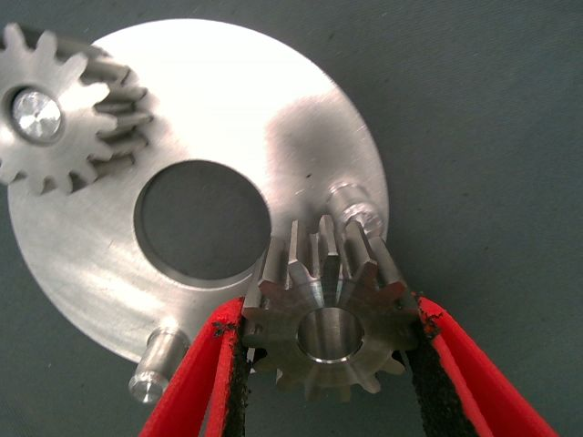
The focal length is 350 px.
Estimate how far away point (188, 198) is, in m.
0.13
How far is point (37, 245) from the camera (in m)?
0.13
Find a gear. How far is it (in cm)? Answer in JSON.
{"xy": [69, 116], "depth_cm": 8.9}
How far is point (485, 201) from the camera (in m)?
0.14
